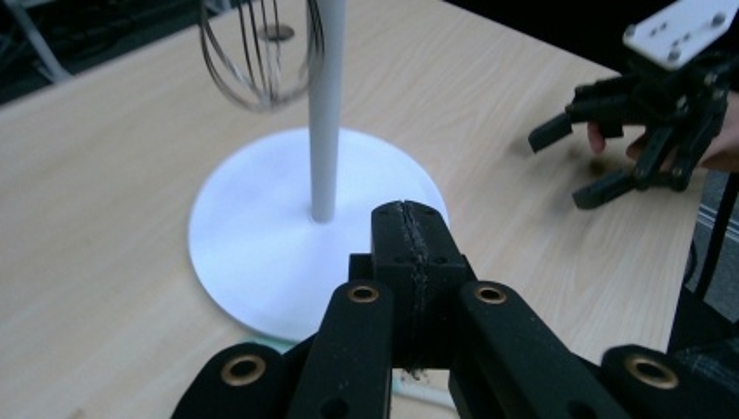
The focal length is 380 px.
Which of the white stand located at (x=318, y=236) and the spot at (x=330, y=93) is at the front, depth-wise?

Closer: the spot at (x=330, y=93)

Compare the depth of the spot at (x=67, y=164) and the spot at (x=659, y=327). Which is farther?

It's the spot at (x=67, y=164).

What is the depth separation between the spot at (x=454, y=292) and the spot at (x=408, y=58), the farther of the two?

Close to 40.0 cm.

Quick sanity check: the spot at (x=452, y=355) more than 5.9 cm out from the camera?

yep

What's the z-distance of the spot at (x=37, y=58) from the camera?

147.0 cm.

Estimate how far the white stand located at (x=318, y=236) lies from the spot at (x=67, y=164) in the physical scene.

Around 24.0 cm, point to point.

